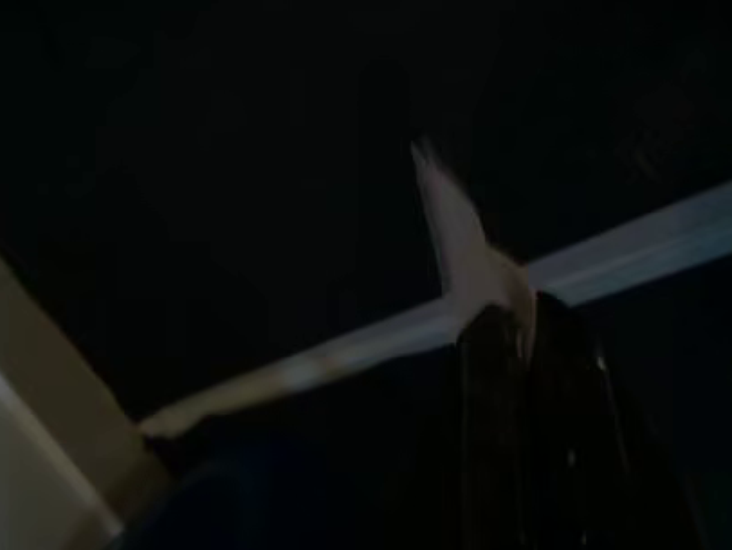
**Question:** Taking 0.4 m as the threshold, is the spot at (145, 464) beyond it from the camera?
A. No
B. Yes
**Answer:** B.

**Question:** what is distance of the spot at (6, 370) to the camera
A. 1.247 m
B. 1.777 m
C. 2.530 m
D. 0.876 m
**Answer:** D.

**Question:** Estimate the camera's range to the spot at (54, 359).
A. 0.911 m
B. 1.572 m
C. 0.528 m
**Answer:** A.

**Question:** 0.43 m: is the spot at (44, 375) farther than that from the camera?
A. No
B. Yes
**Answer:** B.

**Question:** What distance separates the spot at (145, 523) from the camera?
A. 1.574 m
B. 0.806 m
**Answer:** B.

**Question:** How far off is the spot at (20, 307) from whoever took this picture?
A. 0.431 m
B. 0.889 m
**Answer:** B.

